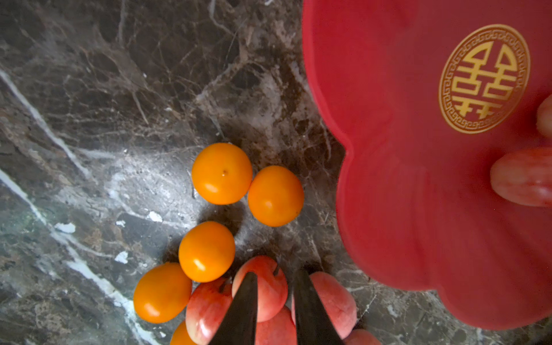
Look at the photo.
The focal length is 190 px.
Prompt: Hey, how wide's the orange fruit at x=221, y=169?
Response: 3cm

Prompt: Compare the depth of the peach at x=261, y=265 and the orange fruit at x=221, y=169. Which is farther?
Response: the peach

